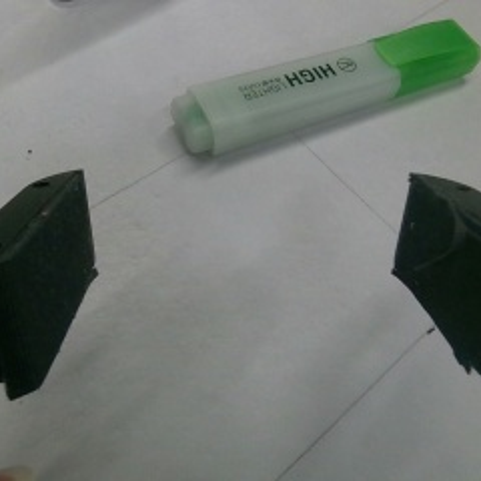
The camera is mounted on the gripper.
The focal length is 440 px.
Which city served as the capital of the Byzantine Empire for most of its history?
Constantinople served as the capital of the Byzantine Empire for most of its history.
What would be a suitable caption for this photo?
Green highlighter before two black gripper fingers
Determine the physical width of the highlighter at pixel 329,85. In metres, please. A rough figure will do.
0.02 metres
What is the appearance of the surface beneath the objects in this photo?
The surface is white and flat, with thin dark lines drawn across it.
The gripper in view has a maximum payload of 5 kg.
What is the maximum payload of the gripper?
5 kg
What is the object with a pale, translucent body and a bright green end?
A highlighter
